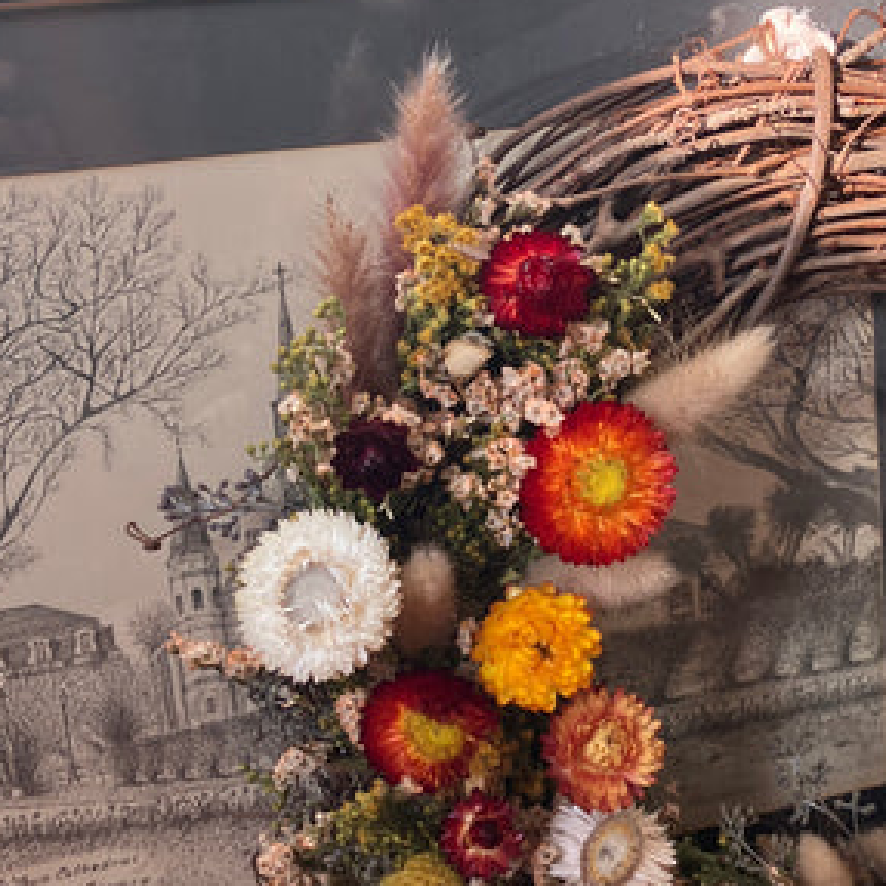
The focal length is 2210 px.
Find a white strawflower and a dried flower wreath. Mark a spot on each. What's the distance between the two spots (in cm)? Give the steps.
White strawflower: at (316, 597), depth ≈ 68.0 cm
Dried flower wreath: at (557, 514), depth ≈ 69.8 cm
Gap across the image ≈ 7.7 cm
Depth gap = 69.8 - 68.0 = 1.8 cm
Total distance = sqrt(gap across the image^2 + depth gap^2) = sqrt(7.7^2 + 1.8^2) = 7.9 cm
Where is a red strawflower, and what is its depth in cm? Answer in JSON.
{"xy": [597, 483], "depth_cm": 69.5}
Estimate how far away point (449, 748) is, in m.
0.690
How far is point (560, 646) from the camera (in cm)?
69.8
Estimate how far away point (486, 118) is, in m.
0.756
